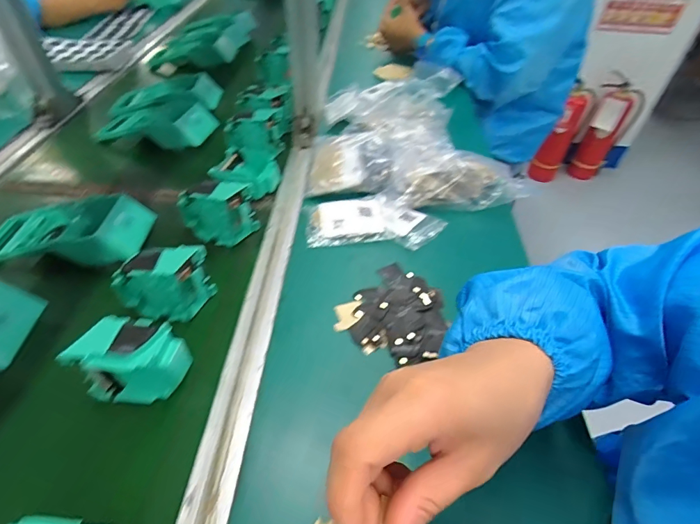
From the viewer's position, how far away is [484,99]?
90.2 centimetres

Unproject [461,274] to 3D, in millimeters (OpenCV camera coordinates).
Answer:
(181, 20, 646)

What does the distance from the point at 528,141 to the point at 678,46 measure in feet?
3.972

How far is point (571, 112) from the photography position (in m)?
1.751

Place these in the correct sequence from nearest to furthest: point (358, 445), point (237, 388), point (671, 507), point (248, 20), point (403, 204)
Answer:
1. point (358, 445)
2. point (671, 507)
3. point (237, 388)
4. point (403, 204)
5. point (248, 20)

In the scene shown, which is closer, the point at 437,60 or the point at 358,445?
the point at 358,445

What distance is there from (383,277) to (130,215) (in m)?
0.307

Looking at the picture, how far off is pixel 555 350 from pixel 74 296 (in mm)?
505

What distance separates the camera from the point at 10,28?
60.4 cm

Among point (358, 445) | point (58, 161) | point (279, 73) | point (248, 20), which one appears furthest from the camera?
point (248, 20)

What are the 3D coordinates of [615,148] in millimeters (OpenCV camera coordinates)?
(1352, -580, 2033)

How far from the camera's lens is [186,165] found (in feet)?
2.128

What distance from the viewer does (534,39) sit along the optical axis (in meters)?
0.841

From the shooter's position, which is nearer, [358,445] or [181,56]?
[358,445]

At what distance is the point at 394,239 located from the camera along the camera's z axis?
513 millimetres

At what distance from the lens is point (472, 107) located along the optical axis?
35.92 inches

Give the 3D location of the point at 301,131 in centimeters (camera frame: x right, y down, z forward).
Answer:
(-8.2, -22.1, 67.6)

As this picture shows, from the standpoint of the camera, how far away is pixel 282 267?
48.3 cm

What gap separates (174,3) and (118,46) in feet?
1.358

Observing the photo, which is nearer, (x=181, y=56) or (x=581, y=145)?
(x=181, y=56)

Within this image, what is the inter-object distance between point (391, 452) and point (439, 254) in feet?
1.558

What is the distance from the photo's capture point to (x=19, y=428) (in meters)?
0.375

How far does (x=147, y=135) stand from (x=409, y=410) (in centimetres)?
63.8
